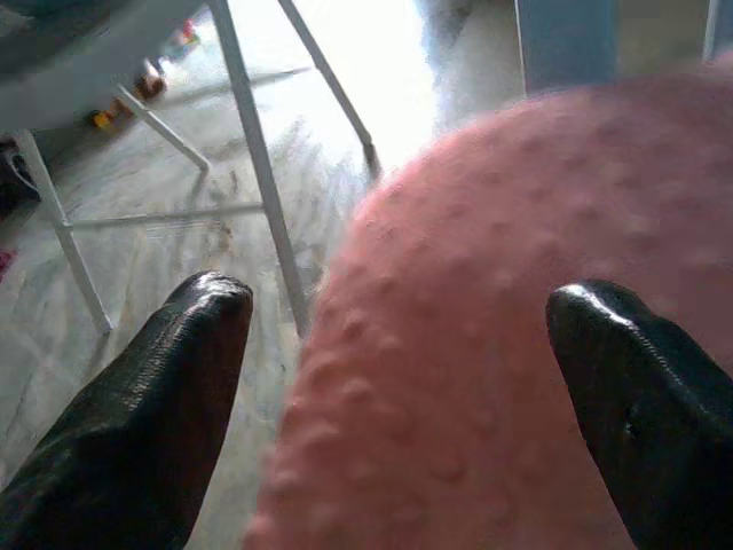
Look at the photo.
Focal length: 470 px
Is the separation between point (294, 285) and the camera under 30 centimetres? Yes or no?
No.

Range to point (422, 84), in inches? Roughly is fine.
35 inches from the camera.

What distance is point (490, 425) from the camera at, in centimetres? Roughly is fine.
Roughly 13 centimetres from the viewpoint.

